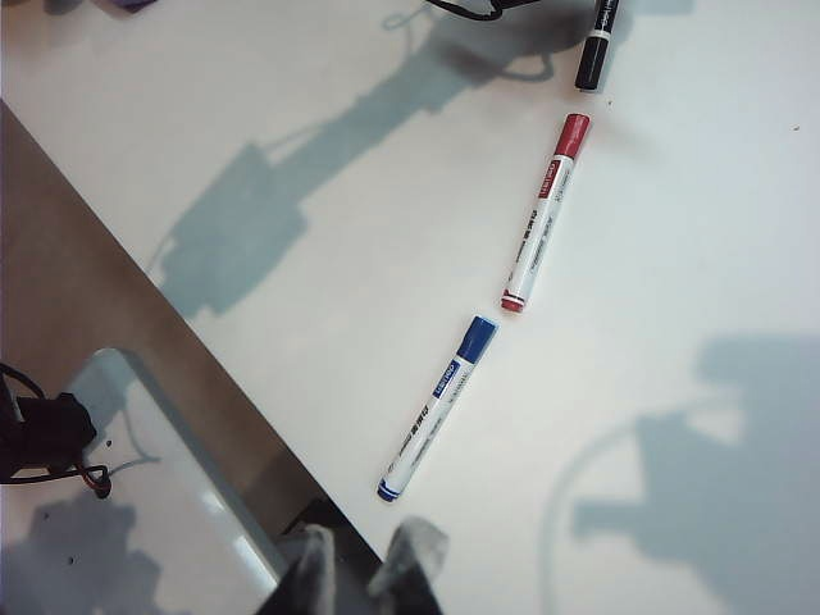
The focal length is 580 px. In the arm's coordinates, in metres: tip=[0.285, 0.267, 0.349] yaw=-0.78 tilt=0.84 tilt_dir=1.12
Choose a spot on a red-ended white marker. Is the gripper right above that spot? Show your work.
Red-ended white marker: at (542, 218)
Spot straight below the gripper: (569, 470)
Offset right in the picture ≈ -0.009 m
Offset up in the picture ≈ 0.168 m
Picture right, in the arm's axes = (cos(yaw), sin(yaw)) = (cos(-0.78), sin(-0.78)) = (0.711, -0.703)
Picture up, in the arm's axes = (-sin(yaw), cos(yaw)) = (0.703, 0.711)
Move = offset right × picture right + offset up × picture up = -0.009 × (0.711, -0.703) + 0.168 × (0.703, 0.711) = (0.112, 0.126) m
Goal = tip + move = (0.285, 0.267) + (0.112, 0.126) = (0.397, 0.393) m
Distance to move = √(0.112² + 0.126²) = 0.169 m
Lined up (within 0.02 m)? 0.169 ≥ 0.02, so no
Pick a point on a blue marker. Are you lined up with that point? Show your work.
Blue marker: at (479, 333)
Spot straight below the gripper: (569, 470)
Offset right in the picture ≈ -0.055 m
Offset up in the picture ≈ 0.089 m
Picture right, in the arm's axes = (cos(yaw), sin(yaw)) = (cos(-0.78), sin(-0.78)) = (0.711, -0.703)
Picture up, in the arm's axes = (-sin(yaw), cos(yaw)) = (0.703, 0.711)
Move = offset right × picture right + offset up × picture up = -0.055 × (0.711, -0.703) + 0.089 × (0.703, 0.711) = (0.023, 0.102) m
Goal = tip + move = (0.285, 0.267) + (0.023, 0.102) = (0.308, 0.369) m
Distance to move = √(0.023² + 0.102²) = 0.105 m
Lined up (within 0.02 m)? 0.105 ≥ 0.02, so no
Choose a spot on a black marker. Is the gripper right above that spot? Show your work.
Black marker: at (596, 45)
Spot straight below the gripper: (569, 470)
Offset right in the picture ≈ 0.033 m
Offset up in the picture ≈ 0.283 m
Picture right, in the arm's axes = (cos(yaw), sin(yaw)) = (cos(-0.78), sin(-0.78)) = (0.711, -0.703)
Picture up, in the arm's axes = (-sin(yaw), cos(yaw)) = (0.703, 0.711)
Move = offset right × picture right + offset up × picture up = 0.033 × (0.711, -0.703) + 0.283 × (0.703, 0.711) = (0.222, 0.178) m
Goal = tip + move = (0.285, 0.267) + (0.222, 0.178) = (0.507, 0.445) m
Distance to move = √(0.222² + 0.178²) = 0.285 m
Lined up (within 0.02 m)? 0.285 ≥ 0.02, so no
